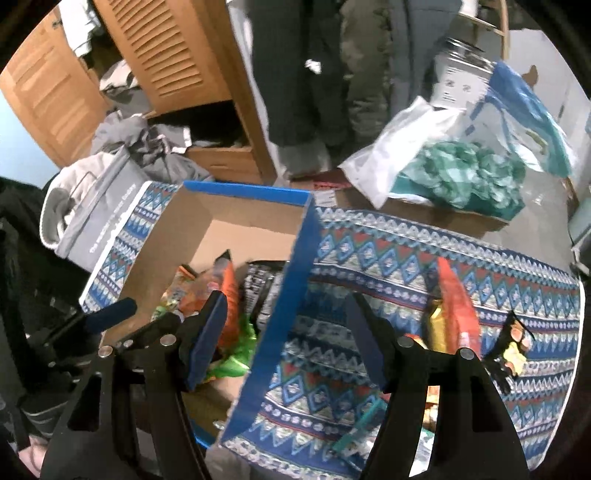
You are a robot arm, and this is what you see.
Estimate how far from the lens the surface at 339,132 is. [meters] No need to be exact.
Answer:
0.48 m
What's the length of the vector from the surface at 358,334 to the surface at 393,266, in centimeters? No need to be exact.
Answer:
24 cm
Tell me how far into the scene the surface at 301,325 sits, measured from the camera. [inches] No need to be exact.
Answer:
11 in
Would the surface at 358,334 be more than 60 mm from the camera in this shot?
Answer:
yes
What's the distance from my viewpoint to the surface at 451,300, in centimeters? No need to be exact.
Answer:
20 cm
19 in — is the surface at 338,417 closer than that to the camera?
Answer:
yes
